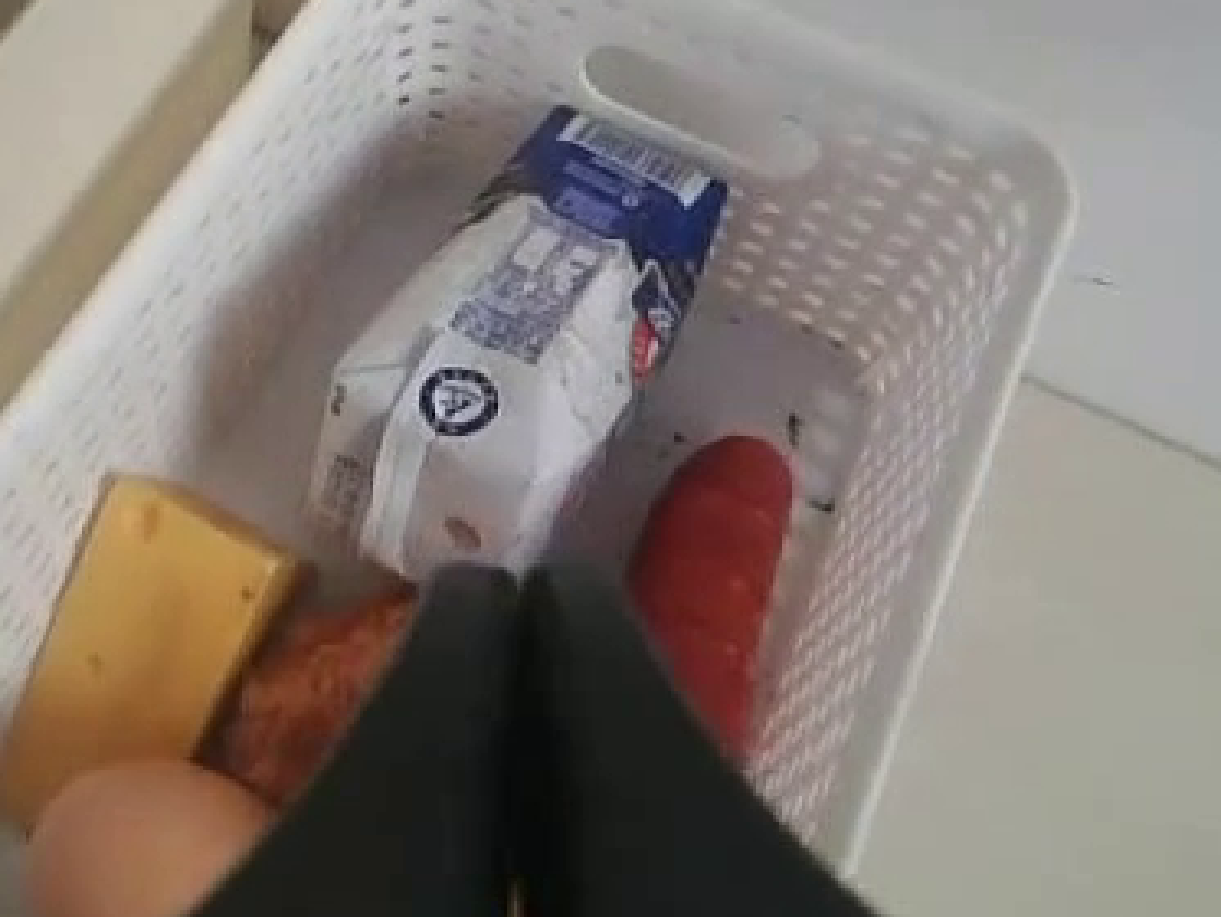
If a detector's box slid from the egg @ x=135, y=840 onto the sausage @ x=702, y=568 by mistake, did it slide left or right?
Options: left | right
right
Relative to the white basket @ x=878, y=280, is steering to the left a move away from or toward it?
Options: away from | toward
away from
Splitting the photo down the middle, which half would be safe to throw away if the egg @ x=135, y=840 is needed, right or left?
Options: right | left
right
If you pan a magnifier upward starting at the photo's bottom edge, which of the egg @ x=135, y=840 or the sausage @ x=702, y=568 does it pass over first?
Options: the sausage | the egg
the egg
